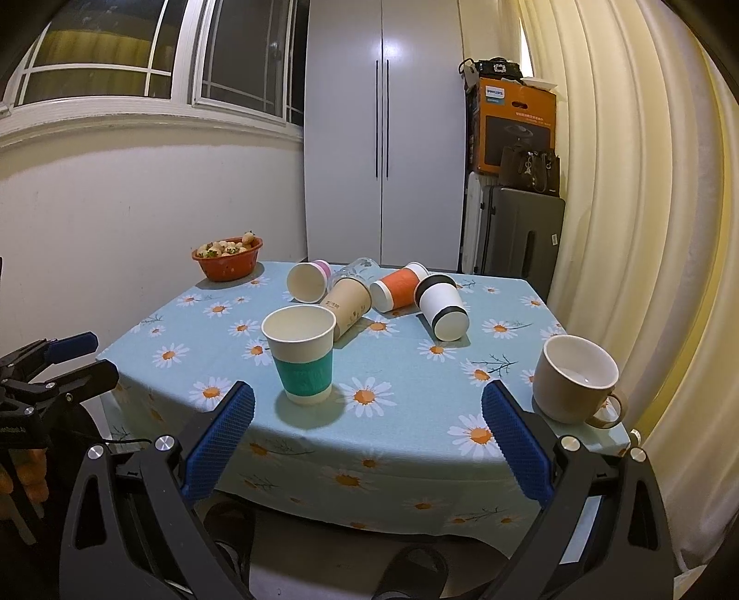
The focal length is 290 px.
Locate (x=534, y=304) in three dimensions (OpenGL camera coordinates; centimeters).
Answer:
(34.6, 0.5, -50.9)

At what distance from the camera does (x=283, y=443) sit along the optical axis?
25.8cm

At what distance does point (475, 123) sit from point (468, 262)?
828 millimetres

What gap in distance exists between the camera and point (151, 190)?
2.076 ft

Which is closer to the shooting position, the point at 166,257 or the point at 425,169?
the point at 166,257

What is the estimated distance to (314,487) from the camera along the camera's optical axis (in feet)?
0.963

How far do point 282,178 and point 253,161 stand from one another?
1.068ft

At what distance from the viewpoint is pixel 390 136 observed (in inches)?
58.07

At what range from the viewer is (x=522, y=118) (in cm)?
103.6

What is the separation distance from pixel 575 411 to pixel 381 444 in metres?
0.202

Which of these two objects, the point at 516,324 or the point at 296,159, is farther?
the point at 296,159

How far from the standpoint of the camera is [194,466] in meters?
0.060

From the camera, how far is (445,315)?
377mm

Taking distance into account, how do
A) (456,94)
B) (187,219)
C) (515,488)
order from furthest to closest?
(456,94), (187,219), (515,488)

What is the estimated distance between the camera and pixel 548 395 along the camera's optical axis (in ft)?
0.785

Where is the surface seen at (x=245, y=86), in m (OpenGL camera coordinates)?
(-0.588, 1.074, -0.974)

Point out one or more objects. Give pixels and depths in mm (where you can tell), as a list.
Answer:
- white wardrobe [383, 139]: 1490 mm
- beige mug [577, 380]
- teal-banded paper cup [303, 352]: 251 mm

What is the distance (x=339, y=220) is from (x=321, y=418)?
164.2cm
